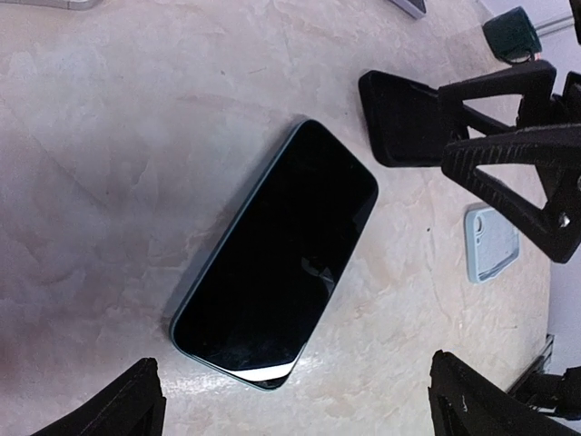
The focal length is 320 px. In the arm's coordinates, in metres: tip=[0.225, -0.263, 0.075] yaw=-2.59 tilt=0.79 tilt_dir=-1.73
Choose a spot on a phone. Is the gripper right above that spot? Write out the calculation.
Phone: at (249, 313)
Going straight down, the gripper lands at: (224, 337)
Gap right in the image ~ 0.013 m
Gap up in the image ~ 0.011 m
Image right, in the arm's axes = (cos(yaw), sin(yaw)) = (cos(-2.59), sin(-2.59)) = (-0.852, -0.524)
Image up, in the arm's axes = (-sin(yaw), cos(yaw)) = (0.524, -0.852)
Move = gap right * image right + gap up * image up = 0.013 * (-0.852, -0.524) + 0.011 * (0.524, -0.852) = (-0.005, -0.016) m
Target = tip + move = (0.225, -0.263) + (-0.005, -0.016) = (0.220, -0.279) m
Distance to move = sqrt((-0.005)**2 + (-0.016)**2) = 0.017 m
Lined up (within 0.02 m)? 0.017 < 0.02, so yes
